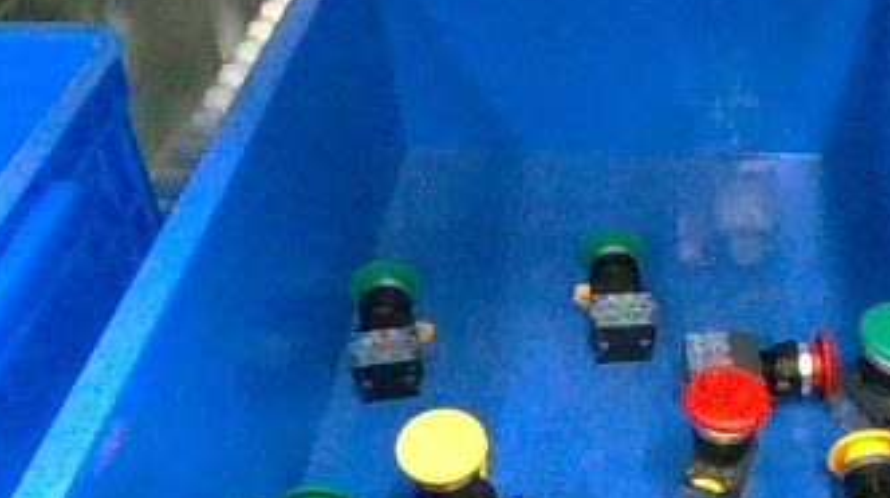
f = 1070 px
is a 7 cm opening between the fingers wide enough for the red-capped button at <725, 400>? yes
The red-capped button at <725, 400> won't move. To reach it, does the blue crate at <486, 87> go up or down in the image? down
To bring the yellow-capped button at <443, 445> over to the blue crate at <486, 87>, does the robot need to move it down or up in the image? up
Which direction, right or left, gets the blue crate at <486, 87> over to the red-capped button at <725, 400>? right
